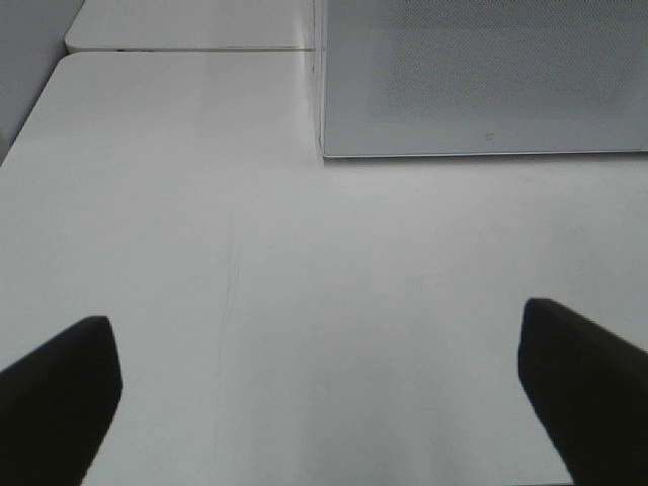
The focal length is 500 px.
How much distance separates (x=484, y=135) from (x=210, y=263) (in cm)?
30.6

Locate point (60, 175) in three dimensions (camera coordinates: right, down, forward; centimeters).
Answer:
(-27.6, -4.8, 53.2)

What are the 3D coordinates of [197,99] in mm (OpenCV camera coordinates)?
(-155, -151, 626)

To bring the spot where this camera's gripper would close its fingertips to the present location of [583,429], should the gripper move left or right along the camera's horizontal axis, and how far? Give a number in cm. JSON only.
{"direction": "right", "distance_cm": 5.1}

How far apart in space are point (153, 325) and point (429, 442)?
0.759 ft

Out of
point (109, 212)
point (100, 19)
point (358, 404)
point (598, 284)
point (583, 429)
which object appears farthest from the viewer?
point (100, 19)

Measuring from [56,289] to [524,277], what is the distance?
0.41 metres

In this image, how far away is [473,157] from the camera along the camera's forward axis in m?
0.55

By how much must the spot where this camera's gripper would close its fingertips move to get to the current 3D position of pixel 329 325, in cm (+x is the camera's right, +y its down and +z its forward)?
(0.6, 5.4, 29.1)

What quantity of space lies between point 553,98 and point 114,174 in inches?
17.83

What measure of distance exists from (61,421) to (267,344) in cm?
30.9

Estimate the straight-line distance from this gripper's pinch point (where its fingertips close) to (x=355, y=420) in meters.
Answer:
0.26

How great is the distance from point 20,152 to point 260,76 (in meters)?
0.30

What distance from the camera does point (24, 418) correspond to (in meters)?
0.09

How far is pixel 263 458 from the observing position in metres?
0.34

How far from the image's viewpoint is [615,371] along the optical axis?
8.7 cm

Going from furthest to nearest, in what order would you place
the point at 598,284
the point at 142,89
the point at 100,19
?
the point at 100,19 > the point at 142,89 > the point at 598,284

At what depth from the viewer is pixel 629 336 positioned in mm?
406

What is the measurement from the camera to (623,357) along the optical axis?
9.0 centimetres

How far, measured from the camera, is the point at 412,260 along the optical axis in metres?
0.46

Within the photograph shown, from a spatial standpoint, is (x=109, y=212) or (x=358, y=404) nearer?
(x=358, y=404)

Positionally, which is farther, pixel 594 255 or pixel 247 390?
pixel 594 255

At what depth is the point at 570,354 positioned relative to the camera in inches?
3.96

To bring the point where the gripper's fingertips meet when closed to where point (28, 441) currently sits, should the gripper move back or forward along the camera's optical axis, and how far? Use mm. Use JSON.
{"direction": "back", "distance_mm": 35}

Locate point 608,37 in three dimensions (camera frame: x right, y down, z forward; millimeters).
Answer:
(254, -163, 449)

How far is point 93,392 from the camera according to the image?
0.355 ft

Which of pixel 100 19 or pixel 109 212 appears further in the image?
pixel 100 19
